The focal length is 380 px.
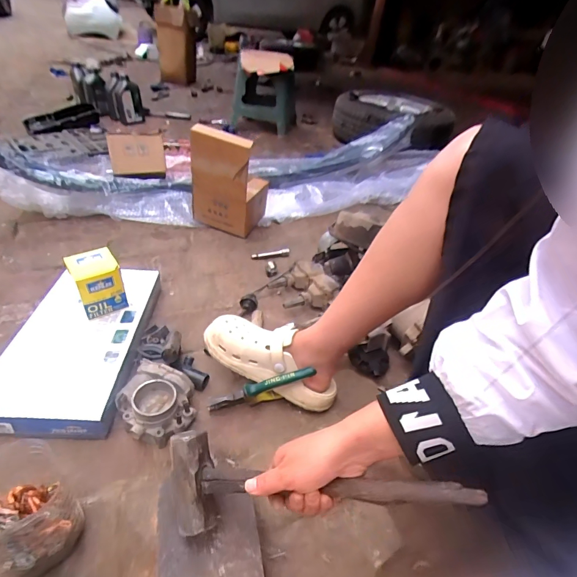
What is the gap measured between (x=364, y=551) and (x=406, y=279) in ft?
1.239

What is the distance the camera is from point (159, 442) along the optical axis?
58.3 centimetres

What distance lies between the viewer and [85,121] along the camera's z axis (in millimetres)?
1462

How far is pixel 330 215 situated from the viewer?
1285 millimetres

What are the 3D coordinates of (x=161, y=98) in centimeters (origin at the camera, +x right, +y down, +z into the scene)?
(-62.8, -94.3, 186.3)

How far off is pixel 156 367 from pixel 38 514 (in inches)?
9.78

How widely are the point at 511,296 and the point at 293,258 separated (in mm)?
728

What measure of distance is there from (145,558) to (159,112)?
1778 mm

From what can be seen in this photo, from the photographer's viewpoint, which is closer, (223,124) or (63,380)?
(63,380)

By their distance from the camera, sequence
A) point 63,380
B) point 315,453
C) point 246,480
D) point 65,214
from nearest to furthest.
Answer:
point 315,453 → point 246,480 → point 63,380 → point 65,214

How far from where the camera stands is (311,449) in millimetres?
365

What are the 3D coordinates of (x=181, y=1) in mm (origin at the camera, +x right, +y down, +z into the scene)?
(-570, -1525, 1999)

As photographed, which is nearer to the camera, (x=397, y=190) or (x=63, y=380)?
(x=63, y=380)

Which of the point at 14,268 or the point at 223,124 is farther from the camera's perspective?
the point at 223,124

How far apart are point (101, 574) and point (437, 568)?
0.432 meters

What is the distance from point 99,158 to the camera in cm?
118.2

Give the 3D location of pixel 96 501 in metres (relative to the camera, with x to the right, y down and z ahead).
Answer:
(-0.261, 0.290, 0.512)

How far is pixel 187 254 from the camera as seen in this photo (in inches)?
37.92

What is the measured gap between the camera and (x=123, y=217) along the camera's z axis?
102.2 centimetres

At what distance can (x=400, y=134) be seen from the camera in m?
1.537

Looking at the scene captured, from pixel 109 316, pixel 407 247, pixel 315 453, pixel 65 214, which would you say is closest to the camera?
pixel 315 453

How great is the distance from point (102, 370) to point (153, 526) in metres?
0.261

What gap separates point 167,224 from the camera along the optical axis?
104.5 centimetres
